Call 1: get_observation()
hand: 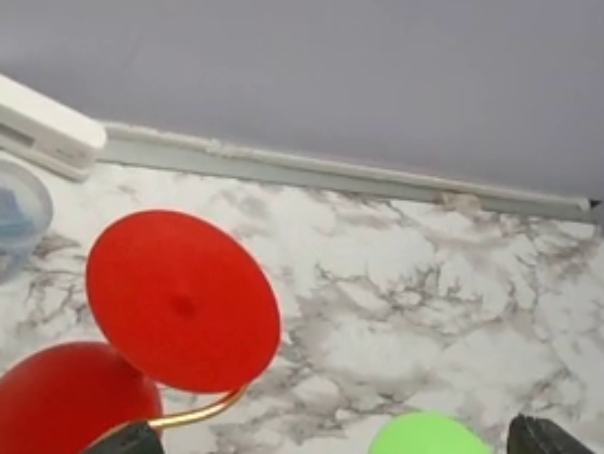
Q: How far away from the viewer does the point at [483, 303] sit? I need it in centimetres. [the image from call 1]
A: 83.1 centimetres
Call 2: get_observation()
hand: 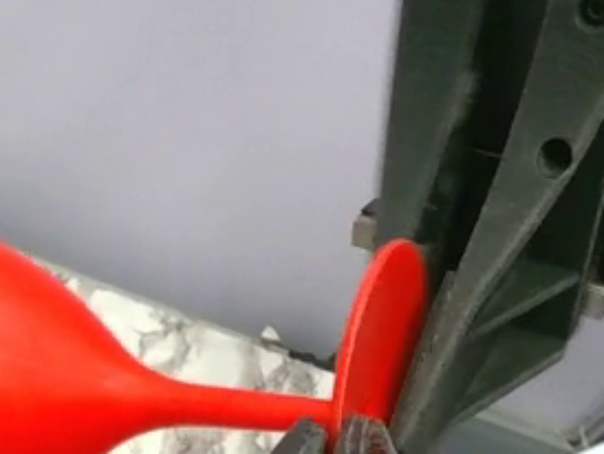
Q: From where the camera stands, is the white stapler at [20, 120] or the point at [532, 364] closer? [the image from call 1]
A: The white stapler at [20, 120]
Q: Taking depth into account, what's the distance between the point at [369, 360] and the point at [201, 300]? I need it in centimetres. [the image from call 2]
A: 68.6 centimetres
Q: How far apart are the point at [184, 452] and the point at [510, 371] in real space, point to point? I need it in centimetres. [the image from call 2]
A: 52.2 centimetres
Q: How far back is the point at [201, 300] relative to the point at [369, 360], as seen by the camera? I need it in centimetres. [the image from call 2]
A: 67.5 centimetres
